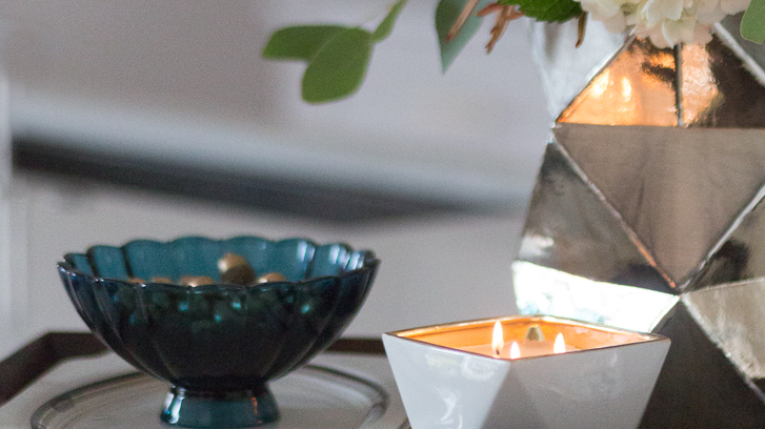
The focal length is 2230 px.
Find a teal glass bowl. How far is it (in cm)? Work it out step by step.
Pixel: (219, 318)
Edges: (82, 318), (358, 309)
Span in pixels = √((358 - 82)² + (318 - 309)²) = 276 px
True span ≈ 13.4 cm
Depth = focal length · true span / span in pixels = 2230 · 13.4 / 276 = 108.3 cm
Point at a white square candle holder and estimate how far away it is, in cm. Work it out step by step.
Pixel: (525, 394)
Edges: (398, 388), (647, 394)
Span in pixels = √((647 - 398)² + (394 - 388)²) = 249 px
True span ≈ 11.6 cm
Depth = focal length · true span / span in pixels = 2230 · 11.6 / 249 = 103.9 cm
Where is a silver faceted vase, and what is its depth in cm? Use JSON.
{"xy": [696, 221], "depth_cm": 114.5}
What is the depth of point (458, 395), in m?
1.030
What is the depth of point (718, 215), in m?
1.145
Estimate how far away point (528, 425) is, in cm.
102.8
